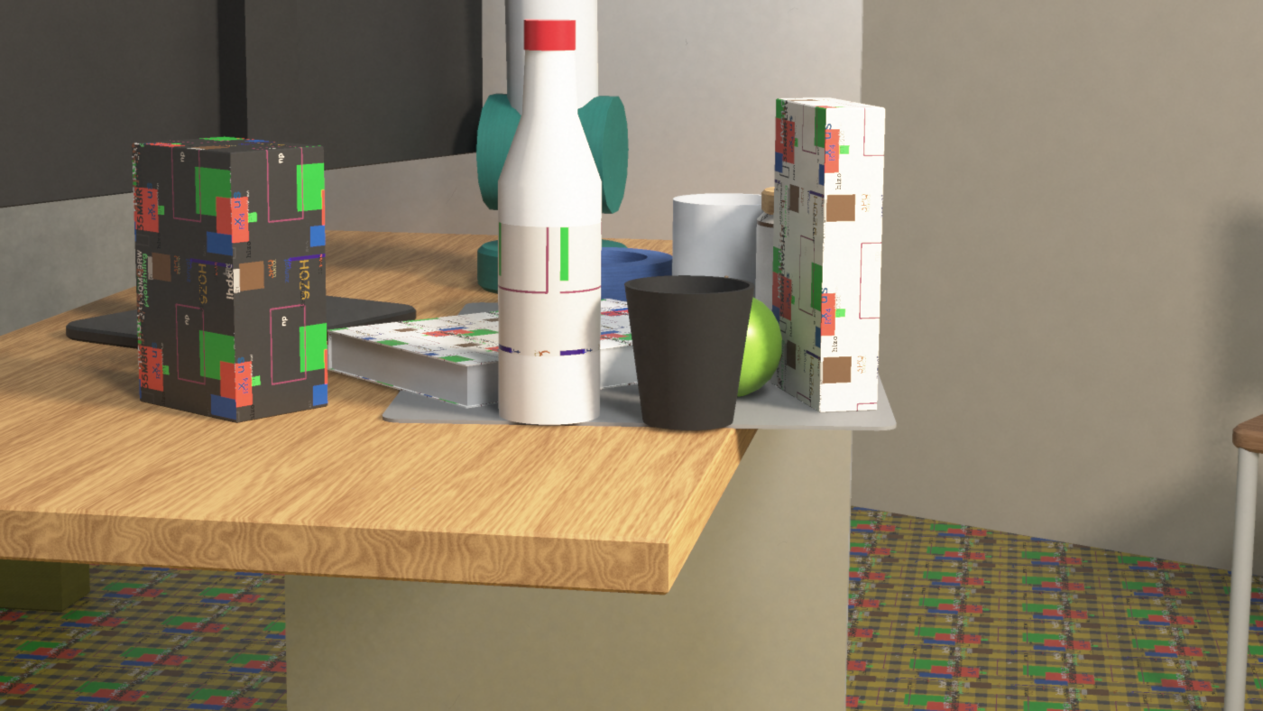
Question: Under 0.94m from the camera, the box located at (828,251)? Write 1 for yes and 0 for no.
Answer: 0

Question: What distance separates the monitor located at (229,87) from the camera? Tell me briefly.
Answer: Maybe 1.58m.

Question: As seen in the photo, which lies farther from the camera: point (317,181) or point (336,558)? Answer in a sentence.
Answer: Point (317,181) is the farther one.

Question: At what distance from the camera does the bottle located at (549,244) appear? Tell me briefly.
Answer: Roughly 1.28m.

